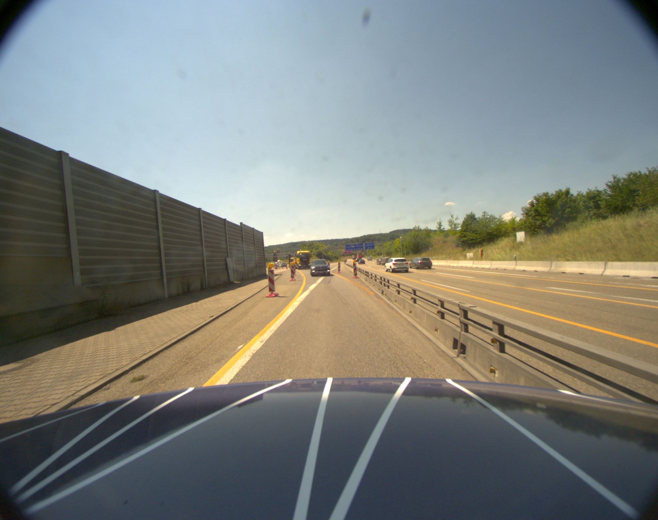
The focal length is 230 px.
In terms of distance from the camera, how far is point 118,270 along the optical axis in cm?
902

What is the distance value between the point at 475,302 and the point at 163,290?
1369 centimetres

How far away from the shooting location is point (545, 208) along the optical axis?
987 inches

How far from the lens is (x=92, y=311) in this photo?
7269 millimetres

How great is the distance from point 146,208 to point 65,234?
386 cm

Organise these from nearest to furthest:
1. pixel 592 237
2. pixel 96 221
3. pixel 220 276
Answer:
pixel 96 221 < pixel 220 276 < pixel 592 237

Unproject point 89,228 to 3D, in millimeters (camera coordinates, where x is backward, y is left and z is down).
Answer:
(-8084, 8414, -1184)

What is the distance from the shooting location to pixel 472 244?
55879 millimetres

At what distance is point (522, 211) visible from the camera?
27.7m

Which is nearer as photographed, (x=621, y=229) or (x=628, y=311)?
(x=628, y=311)

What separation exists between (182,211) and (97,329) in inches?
337

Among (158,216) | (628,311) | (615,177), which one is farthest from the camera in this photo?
(615,177)

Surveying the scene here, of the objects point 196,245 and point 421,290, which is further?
point 196,245

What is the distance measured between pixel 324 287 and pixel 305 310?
6670mm

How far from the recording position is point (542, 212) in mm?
25593

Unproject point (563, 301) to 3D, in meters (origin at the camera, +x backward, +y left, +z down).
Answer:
(-7.96, -8.04, 1.35)

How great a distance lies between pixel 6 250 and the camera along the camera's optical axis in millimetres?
5886

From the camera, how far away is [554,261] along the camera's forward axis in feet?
65.3

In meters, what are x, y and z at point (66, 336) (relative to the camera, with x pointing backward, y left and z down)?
(-6.18, 7.07, 1.97)

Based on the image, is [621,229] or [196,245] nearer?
[196,245]

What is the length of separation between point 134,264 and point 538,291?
690 inches

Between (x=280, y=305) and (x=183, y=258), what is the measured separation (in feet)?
25.7

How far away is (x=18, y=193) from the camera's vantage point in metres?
6.20
